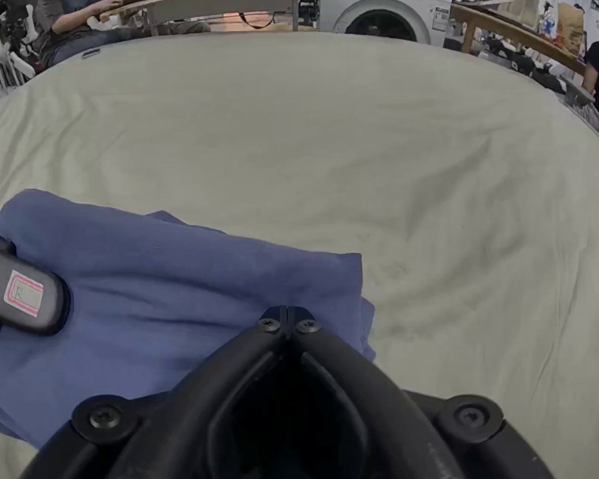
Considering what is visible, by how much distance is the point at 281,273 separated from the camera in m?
0.157

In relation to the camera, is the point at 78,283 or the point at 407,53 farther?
the point at 407,53

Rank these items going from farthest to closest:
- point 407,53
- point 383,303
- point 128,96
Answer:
point 407,53 → point 128,96 → point 383,303

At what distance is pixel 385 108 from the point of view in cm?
28.6

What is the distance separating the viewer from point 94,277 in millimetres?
164

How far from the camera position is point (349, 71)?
369 mm

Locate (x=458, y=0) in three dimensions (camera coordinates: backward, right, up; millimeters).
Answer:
(-676, 731, 989)

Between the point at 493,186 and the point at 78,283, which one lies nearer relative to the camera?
the point at 78,283

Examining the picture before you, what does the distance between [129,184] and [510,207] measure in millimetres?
339

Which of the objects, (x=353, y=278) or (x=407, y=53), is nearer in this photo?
(x=353, y=278)

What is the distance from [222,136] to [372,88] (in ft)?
0.752

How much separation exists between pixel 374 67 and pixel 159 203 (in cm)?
43.0

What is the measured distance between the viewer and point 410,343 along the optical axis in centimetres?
13.2

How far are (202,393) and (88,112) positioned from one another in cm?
42.5

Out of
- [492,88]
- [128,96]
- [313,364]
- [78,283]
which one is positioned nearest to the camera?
[313,364]

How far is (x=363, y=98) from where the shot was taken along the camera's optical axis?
300 millimetres

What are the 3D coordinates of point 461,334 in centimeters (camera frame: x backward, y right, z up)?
(-13.3, 9.4, -5.9)

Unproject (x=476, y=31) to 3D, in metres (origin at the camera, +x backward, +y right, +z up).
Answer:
(-0.760, 0.839, 0.890)

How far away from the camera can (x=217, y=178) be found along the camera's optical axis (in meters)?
0.202

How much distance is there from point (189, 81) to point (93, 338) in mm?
376

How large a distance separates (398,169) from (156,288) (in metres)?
0.213

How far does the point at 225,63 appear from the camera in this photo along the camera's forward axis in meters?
0.397

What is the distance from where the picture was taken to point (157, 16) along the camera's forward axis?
84.7cm
